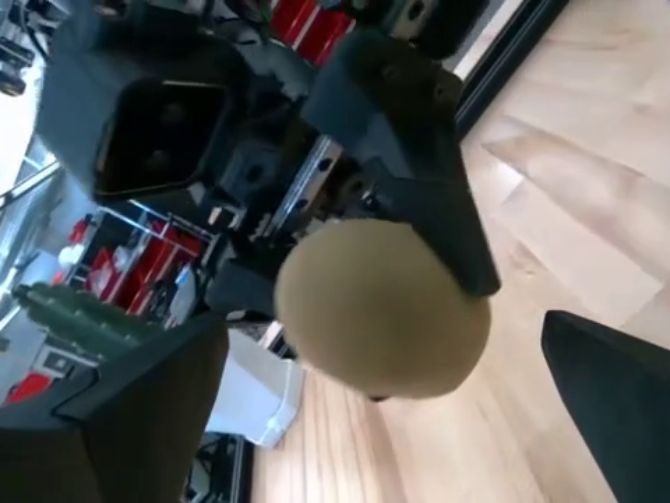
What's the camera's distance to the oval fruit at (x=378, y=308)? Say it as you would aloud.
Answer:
one hundred seventeen millimetres
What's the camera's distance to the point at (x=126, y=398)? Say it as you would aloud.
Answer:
sixty-seven millimetres
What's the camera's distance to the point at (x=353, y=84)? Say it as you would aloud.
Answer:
one hundred twenty-eight millimetres
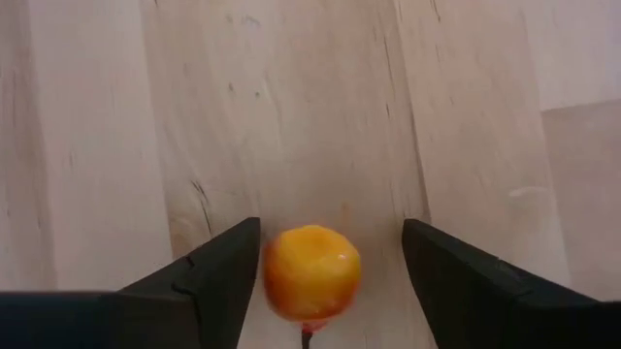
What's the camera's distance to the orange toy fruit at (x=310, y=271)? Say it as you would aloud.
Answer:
eighty-eight millimetres
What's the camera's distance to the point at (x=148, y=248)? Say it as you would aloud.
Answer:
one hundred nine millimetres
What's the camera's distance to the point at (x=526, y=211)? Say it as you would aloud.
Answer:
one hundred eight millimetres
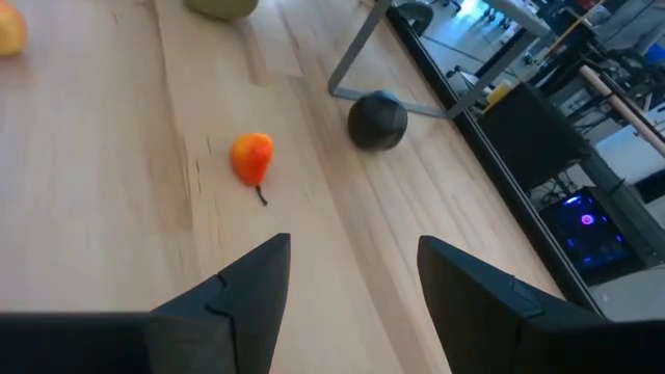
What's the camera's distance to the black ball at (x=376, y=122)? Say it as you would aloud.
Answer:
three hundred eight millimetres
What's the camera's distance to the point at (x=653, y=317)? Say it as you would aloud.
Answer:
two thousand four hundred thirty millimetres
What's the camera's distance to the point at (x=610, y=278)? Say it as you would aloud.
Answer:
one thousand eight hundred eighty-seven millimetres
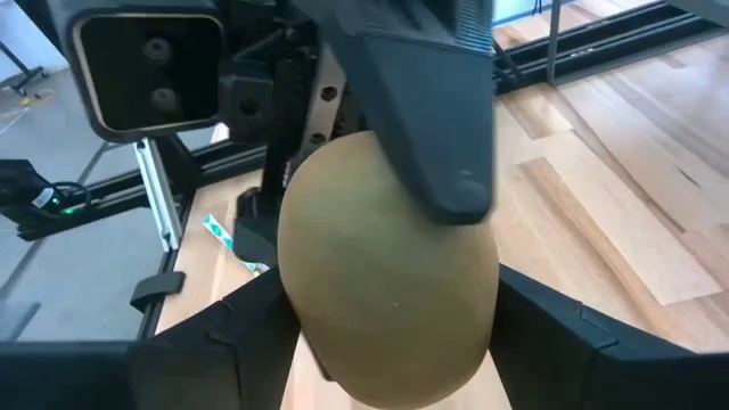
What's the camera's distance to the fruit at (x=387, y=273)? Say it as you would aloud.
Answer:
sixty-six millimetres
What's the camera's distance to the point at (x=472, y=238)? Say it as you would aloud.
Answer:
sixty-eight millimetres
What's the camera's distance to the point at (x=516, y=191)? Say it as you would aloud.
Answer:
three hundred sixty millimetres
